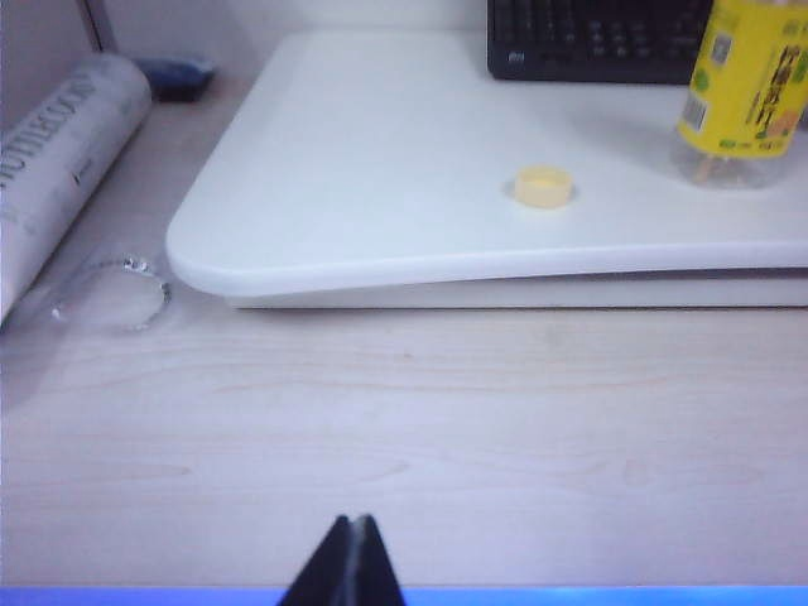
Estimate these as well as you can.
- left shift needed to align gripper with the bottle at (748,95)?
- No.
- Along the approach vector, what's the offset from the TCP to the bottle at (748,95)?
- Around 27.5cm forward.
